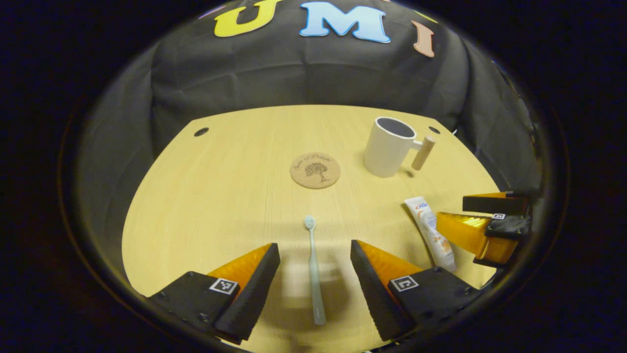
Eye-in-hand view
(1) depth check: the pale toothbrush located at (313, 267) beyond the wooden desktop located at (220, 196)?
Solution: no
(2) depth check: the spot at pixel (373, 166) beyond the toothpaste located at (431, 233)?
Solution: yes
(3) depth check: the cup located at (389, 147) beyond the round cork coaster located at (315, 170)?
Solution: no
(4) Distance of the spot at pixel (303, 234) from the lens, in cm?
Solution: roughly 23.5 centimeters
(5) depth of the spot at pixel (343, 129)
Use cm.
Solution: roughly 47.2 centimeters
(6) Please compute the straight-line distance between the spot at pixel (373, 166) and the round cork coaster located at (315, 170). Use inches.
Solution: roughly 5.0 inches
